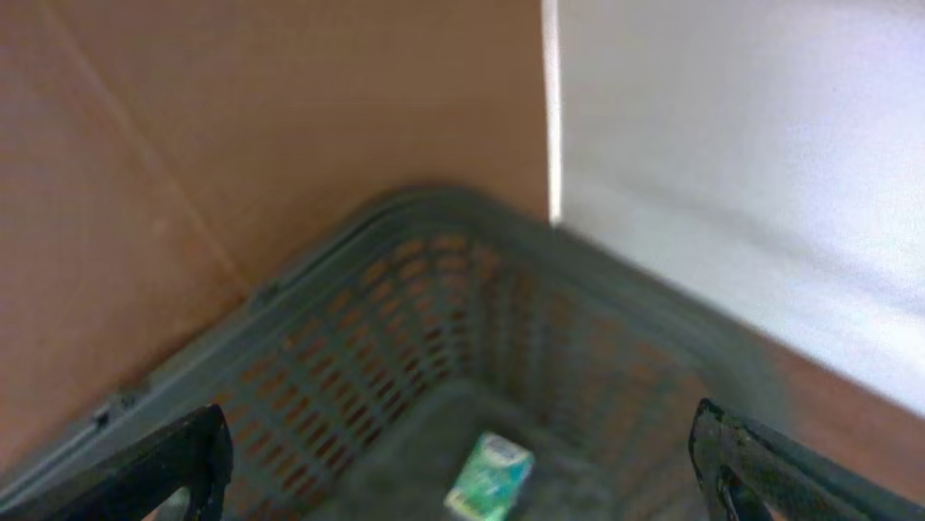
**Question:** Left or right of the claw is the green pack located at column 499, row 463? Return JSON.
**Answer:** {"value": "right"}

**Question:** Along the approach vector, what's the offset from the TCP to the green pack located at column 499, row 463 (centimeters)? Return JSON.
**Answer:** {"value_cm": 24.7}

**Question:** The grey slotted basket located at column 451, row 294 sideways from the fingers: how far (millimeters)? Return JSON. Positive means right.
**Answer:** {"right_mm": -12}

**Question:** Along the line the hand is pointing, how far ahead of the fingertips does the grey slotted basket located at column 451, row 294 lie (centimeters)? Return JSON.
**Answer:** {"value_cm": 32.3}

